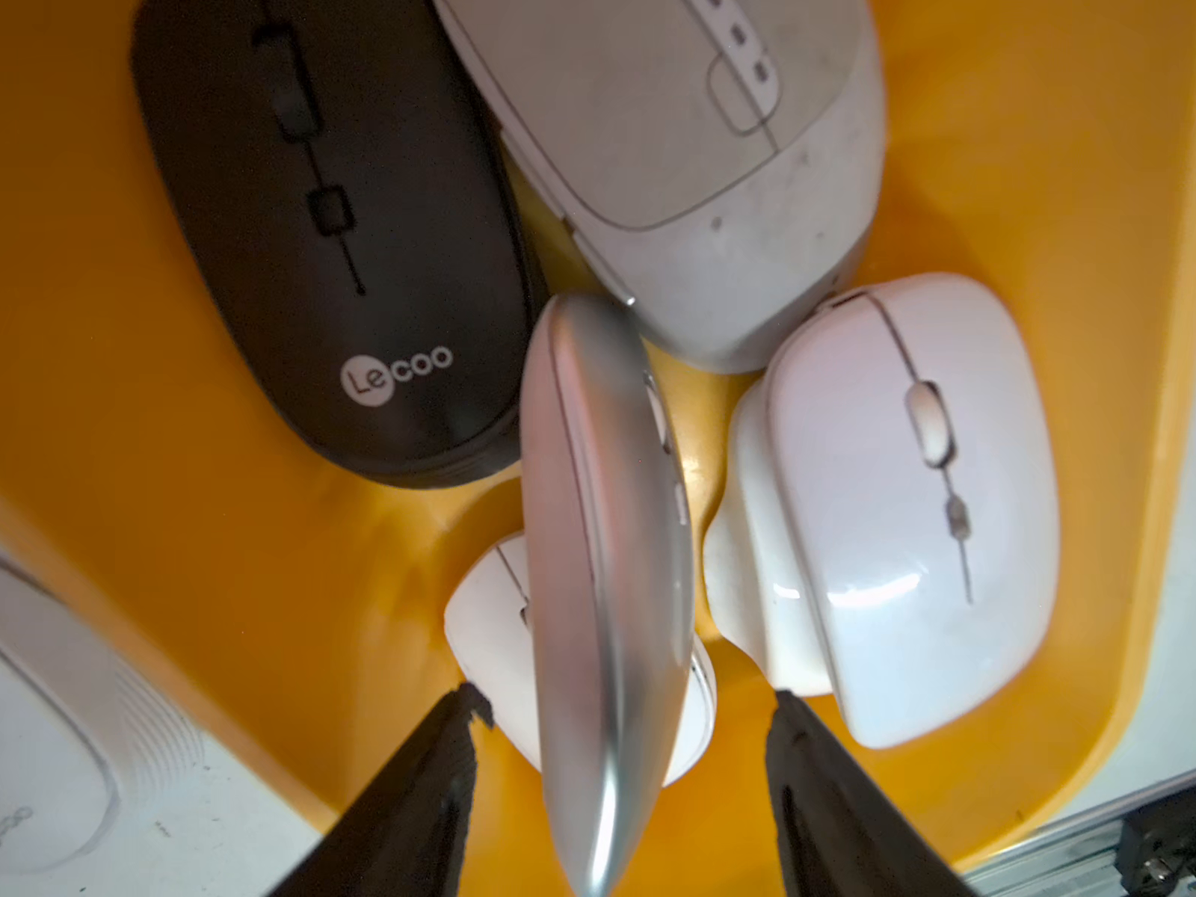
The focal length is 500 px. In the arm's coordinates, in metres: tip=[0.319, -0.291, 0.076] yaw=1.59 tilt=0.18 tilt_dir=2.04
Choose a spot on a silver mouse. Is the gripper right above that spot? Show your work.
Silver mouse: pixel (597, 542)
Spot straight below the gripper: (619, 724)
Offset right in the image ≈ -0.003 m
Offset up in the image ≈ 0.038 m
Image right, in the arm's axes = (cos(yaw), sin(yaw)) = (cos(1.59), sin(1.59)) = (-0.019, 1.000)
Image up, in the arm's axes = (-sin(yaw), cos(yaw)) = (-1.000, -0.019)
Move = offset right × image right + offset up × image up = -0.003 × (-0.019, 1.000) + 0.038 × (-1.000, -0.019) = (-0.038, -0.004) m
Goal = tip + move = (0.319, -0.291) + (-0.038, -0.004) = (0.281, -0.295) m
Length of the move = √((-0.038)² + (-0.004)²) = 0.038 m
Lined up (within 0.02 m)? 0.038 ≥ 0.02, so no
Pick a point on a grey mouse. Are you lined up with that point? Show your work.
Grey mouse: pixel (676, 118)
Spot straight below the gripper: (619, 724)
Offset right in the image ≈ 0.013 m
Offset up in the image ≈ 0.097 m
Image right, in the arm's axes = (cos(yaw), sin(yaw)) = (cos(1.59), sin(1.59)) = (-0.019, 1.000)
Image up, in the arm's axes = (-sin(yaw), cos(yaw)) = (-1.000, -0.019)
Move = offset right × image right + offset up × image up = 0.013 × (-0.019, 1.000) + 0.097 × (-1.000, -0.019) = (-0.097, 0.011) m
Goal = tip + move = (0.319, -0.291) + (-0.097, 0.011) = (0.222, -0.280) m
Length of the move = √((-0.097)² + 0.011²) = 0.098 m
Lined up (within 0.02 m)? 0.098 ≥ 0.02, so no
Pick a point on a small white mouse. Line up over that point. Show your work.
Small white mouse: pixel (487, 620)
Spot straight below the gripper: (619, 724)
Offset right in the image ≈ -0.028 m
Offset up in the image ≈ -0.007 m (as if seen from straight overhead; perspective puts the point's pixel above the landing spot)
Image right, in the arm's axes = (cos(yaw), sin(yaw)) = (cos(1.59), sin(1.59)) = (-0.019, 1.000)
Image up, in the arm's axes = (-sin(yaw), cos(yaw)) = (-1.000, -0.019)
Move = offset right × image right + offset up × image up = -0.028 × (-0.019, 1.000) + (-0.007) × (-1.000, -0.019) = (0.008, -0.028) m
Goal = tip + move = (0.319, -0.291) + (0.008, -0.028) = (0.327, -0.319) m
Length of the move = √(0.008² + (-0.028)²) = 0.029 m
Lined up before the move (within 0.02 m)? 0.029 ≥ 0.02, so no
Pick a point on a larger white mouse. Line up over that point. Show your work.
Larger white mouse: pixel (902, 506)
Spot straight below the gripper: (619, 724)
Offset right in the image ≈ 0.058 m
Offset up in the image ≈ 0.034 m
Image right, in the arm's axes = (cos(yaw), sin(yaw)) = (cos(1.59), sin(1.59)) = (-0.019, 1.000)
Image up, in the arm's axes = (-sin(yaw), cos(yaw)) = (-1.000, -0.019)
Move = offset right × image right + offset up × image up = 0.058 × (-0.019, 1.000) + 0.034 × (-1.000, -0.019) = (-0.035, 0.057) m
Goal = tip + move = (0.319, -0.291) + (-0.035, 0.057) = (0.284, -0.234) m
Length of the move = √((-0.035)² + 0.057²) = 0.067 m
Lined up before the move (within 0.02 m)? 0.067 ≥ 0.02, so no
